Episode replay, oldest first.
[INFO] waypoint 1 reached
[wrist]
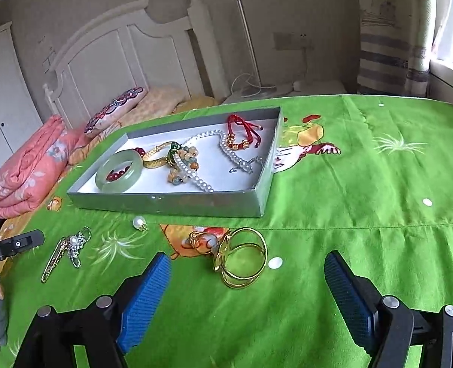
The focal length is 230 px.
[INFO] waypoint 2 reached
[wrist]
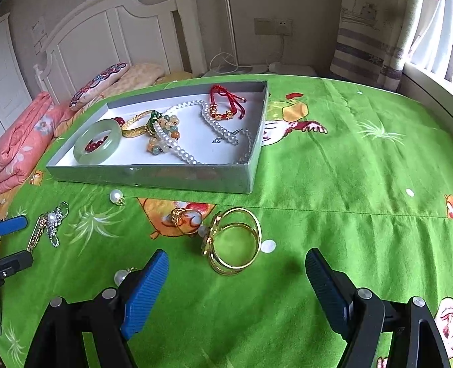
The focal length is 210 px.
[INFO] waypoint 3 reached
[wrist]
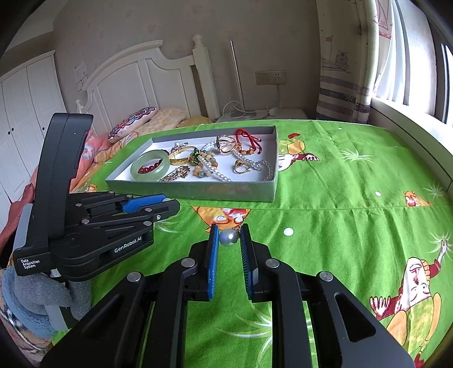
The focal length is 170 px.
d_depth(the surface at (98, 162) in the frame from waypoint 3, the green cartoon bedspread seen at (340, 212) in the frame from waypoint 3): 75.6 centimeters
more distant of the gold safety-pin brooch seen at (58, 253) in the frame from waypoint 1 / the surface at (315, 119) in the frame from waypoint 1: the surface at (315, 119) in the frame from waypoint 1
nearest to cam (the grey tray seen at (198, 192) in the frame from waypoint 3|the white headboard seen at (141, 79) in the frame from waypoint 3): the grey tray
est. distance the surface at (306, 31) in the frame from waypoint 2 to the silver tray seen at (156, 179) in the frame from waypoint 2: 98.9 centimeters
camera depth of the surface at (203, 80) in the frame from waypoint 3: 91.7 centimeters
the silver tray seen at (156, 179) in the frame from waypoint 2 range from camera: 16.8 centimeters
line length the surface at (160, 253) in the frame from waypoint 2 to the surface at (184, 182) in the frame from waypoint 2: 6.9 centimeters
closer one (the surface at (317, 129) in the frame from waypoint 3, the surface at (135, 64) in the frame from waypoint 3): the surface at (317, 129) in the frame from waypoint 3
